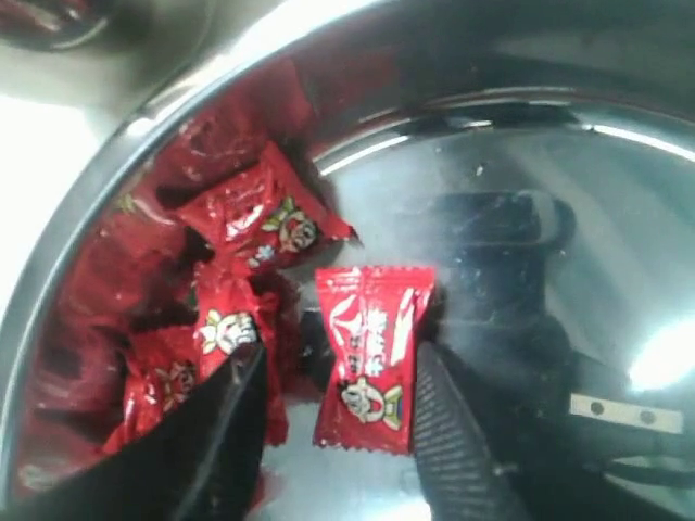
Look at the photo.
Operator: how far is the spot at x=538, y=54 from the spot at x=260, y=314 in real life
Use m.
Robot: 0.082 metres
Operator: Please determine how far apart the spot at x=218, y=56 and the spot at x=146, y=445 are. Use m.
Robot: 0.074 metres
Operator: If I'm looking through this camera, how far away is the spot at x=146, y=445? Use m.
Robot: 0.075 metres
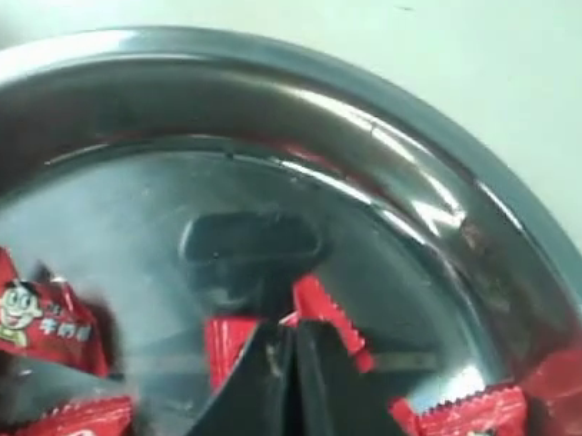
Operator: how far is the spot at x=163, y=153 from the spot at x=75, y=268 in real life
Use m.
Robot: 0.040 metres
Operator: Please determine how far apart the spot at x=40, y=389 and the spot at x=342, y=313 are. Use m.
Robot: 0.084 metres
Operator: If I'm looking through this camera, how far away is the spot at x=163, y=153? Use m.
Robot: 0.198 metres
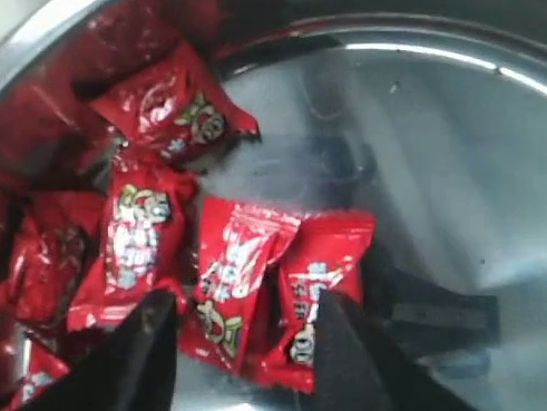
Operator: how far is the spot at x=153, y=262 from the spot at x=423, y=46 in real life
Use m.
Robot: 0.086 metres
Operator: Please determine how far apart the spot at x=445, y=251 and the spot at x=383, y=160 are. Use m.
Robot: 0.028 metres
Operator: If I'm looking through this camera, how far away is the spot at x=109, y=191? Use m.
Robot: 0.134 metres
